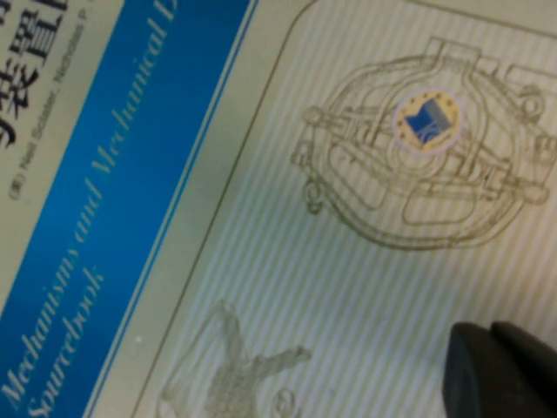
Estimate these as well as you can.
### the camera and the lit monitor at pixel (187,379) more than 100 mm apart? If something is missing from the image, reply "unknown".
unknown

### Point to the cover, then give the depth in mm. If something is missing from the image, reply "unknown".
(349,261), 146 mm

